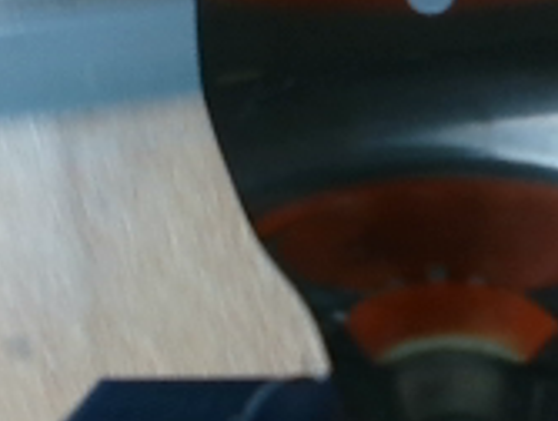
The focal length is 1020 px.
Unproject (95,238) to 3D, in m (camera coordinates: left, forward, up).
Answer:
(0.048, 0.271, -0.007)

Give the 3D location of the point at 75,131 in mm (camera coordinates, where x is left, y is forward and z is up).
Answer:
(52, 267, 20)

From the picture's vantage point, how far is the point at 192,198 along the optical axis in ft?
0.88

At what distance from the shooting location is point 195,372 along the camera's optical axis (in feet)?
0.90

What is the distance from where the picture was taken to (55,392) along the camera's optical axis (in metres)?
0.28

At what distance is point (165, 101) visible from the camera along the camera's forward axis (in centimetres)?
19.9

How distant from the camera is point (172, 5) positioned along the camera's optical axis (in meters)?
0.19

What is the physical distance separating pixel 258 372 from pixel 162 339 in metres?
0.03

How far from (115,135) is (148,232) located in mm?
26

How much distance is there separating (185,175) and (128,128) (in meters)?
0.02

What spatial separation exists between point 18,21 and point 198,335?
0.11m

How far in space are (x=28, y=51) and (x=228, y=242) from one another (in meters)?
0.09

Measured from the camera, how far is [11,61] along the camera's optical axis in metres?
0.19

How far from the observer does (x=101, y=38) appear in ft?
0.63

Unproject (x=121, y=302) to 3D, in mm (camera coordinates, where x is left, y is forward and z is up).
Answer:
(41, 273, -24)

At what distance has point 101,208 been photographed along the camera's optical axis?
26.9cm

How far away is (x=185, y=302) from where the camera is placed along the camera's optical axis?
27.2cm

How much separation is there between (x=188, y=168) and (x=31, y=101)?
73 millimetres
